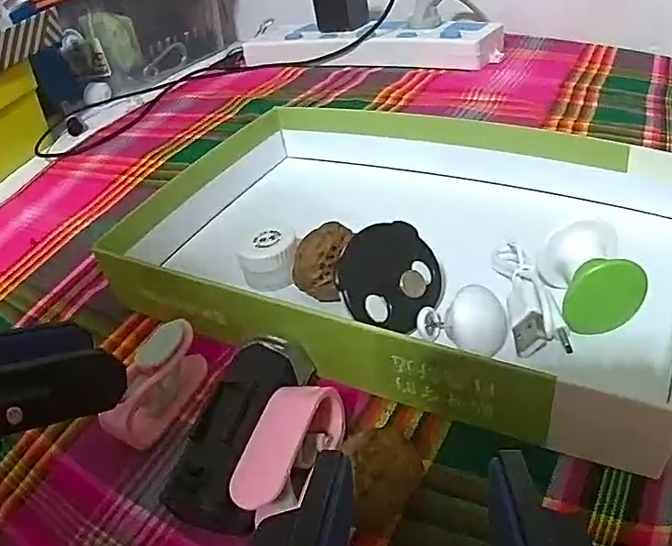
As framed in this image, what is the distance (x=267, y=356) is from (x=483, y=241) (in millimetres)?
112

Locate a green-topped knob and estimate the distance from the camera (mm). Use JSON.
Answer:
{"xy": [601, 281], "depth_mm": 173}

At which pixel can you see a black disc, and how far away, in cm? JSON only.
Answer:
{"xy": [391, 271], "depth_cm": 20.1}

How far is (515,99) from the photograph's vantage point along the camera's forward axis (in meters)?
0.367

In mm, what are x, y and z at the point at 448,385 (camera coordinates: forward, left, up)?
(160, -33, -33)

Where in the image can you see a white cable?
(525, 299)

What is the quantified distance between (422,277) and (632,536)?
11.7 centimetres

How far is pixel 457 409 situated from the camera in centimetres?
16.5

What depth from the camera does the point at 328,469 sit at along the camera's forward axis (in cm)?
10.6

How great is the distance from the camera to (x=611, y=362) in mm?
175

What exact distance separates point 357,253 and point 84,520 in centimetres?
13.5

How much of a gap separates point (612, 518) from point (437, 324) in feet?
0.302

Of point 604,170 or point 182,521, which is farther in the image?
point 604,170

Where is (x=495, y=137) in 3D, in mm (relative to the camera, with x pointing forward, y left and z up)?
(259, -75, 66)

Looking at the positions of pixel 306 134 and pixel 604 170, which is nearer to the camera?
pixel 604 170

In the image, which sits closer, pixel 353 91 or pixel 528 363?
pixel 528 363

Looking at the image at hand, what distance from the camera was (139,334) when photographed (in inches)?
9.37

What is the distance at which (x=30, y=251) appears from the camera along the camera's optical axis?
332 mm

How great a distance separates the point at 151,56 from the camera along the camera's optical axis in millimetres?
574

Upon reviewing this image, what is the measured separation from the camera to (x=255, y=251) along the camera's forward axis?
0.768 feet
